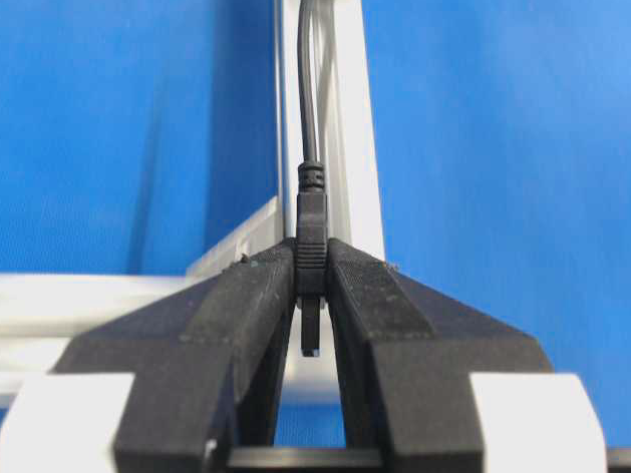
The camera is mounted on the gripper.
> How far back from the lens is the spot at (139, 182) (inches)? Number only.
8.7
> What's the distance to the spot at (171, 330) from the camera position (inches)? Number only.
3.1
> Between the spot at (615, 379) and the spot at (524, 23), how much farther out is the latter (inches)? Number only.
2.7
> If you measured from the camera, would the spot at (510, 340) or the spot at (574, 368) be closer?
spot at (510, 340)
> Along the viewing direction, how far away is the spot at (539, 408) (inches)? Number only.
2.5
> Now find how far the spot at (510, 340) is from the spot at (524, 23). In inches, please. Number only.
10.2
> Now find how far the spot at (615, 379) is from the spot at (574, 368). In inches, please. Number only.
0.6
